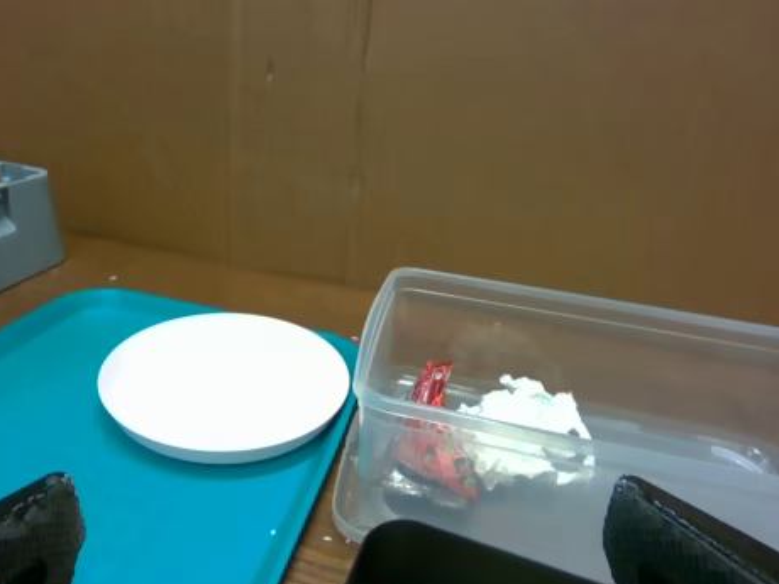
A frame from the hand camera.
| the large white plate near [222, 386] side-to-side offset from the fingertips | Left 0.094m |
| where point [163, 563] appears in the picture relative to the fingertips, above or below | Below |
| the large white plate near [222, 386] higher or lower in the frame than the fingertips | Higher |
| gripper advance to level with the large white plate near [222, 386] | 0.290m |
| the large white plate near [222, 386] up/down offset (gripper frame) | Down 0.167m |
